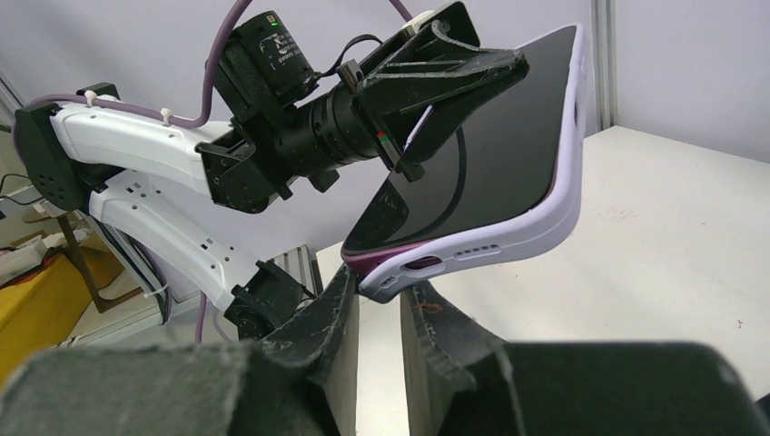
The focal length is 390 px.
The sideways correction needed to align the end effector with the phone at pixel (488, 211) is 0.028 meters to the right.
